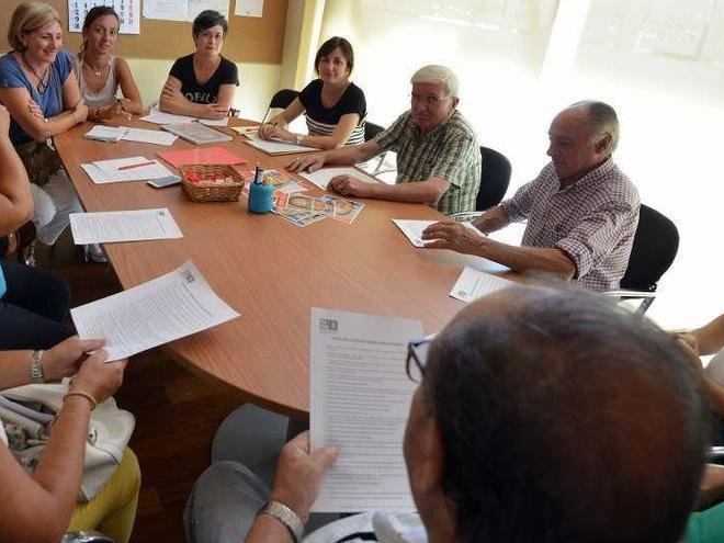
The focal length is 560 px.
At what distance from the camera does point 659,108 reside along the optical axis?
255 centimetres

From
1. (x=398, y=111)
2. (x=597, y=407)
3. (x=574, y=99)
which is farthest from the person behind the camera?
(x=398, y=111)

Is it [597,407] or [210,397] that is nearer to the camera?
[597,407]

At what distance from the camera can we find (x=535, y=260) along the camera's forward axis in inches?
68.3

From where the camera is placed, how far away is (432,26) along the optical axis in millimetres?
3692

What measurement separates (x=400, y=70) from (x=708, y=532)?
3.64m

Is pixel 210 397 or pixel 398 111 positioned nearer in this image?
pixel 210 397

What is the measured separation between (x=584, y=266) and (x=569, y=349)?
1405 mm

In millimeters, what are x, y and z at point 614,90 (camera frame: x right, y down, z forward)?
(1229, -879, 2708)

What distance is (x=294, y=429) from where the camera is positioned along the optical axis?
1721 millimetres

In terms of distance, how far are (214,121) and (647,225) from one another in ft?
7.67

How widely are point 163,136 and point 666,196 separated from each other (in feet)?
7.96

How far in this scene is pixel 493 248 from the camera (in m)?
1.74

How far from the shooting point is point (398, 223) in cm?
203

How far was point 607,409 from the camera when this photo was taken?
0.45m

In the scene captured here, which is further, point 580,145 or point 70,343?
point 580,145

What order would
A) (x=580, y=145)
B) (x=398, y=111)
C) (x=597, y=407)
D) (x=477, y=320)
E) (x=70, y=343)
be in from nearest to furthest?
(x=597, y=407), (x=477, y=320), (x=70, y=343), (x=580, y=145), (x=398, y=111)

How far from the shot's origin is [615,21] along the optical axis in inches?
104

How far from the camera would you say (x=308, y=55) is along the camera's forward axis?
476 cm

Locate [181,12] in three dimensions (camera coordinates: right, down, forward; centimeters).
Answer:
(-141, -202, 433)

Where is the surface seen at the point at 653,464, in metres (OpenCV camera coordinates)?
(0.23, 0.16, 0.45)

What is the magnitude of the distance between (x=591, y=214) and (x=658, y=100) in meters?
1.06

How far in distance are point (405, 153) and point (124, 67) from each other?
1.82 meters
